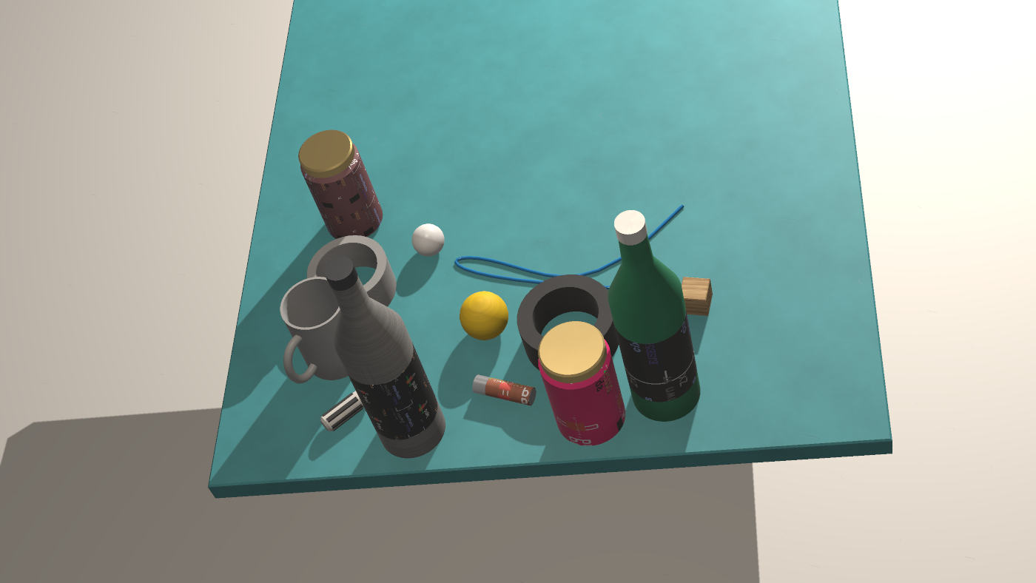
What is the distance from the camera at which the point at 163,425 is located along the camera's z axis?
2.823 metres

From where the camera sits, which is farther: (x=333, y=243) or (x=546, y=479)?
(x=546, y=479)

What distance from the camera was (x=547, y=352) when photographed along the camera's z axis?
1.641 metres

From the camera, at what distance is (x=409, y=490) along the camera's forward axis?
2.641 metres

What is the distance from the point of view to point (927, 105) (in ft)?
9.603

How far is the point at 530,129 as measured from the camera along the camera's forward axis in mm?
2030

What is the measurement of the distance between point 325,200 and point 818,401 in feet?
2.077

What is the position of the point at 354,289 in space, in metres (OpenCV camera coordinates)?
(-0.161, -0.002, 1.561)

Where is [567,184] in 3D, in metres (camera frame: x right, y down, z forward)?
(0.062, -0.133, 1.961)

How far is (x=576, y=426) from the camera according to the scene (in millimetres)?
1692

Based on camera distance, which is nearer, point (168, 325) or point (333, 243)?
point (333, 243)

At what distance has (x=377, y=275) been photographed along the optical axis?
6.130 feet

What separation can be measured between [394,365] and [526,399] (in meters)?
0.193

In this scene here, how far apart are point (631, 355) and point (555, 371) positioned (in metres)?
0.083

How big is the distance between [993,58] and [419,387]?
170.9 cm

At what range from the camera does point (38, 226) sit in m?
3.187
